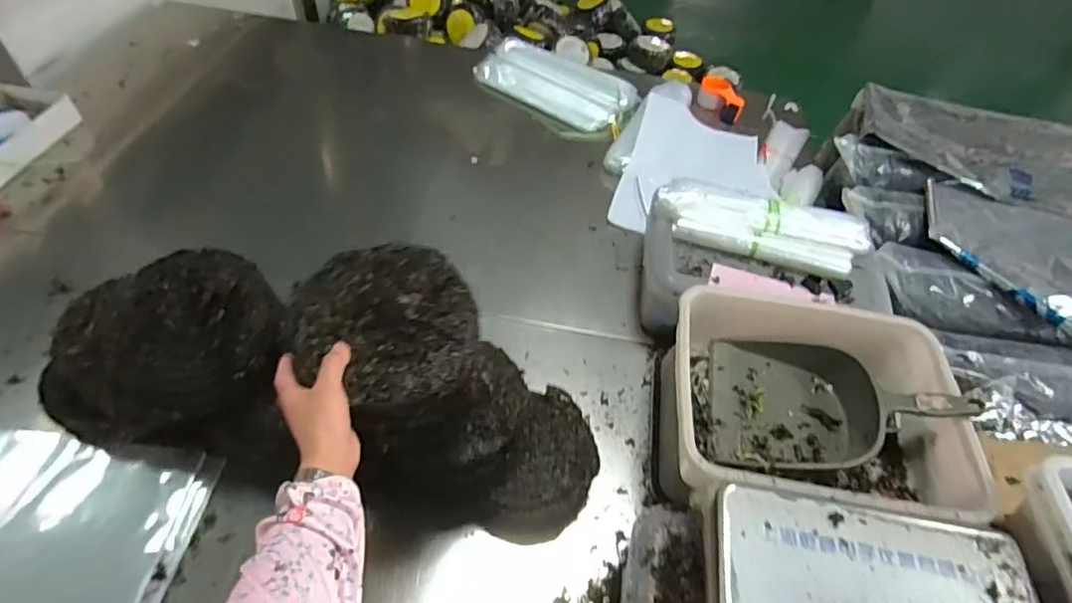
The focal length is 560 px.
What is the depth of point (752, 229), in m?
1.012
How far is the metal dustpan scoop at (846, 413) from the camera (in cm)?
81.2
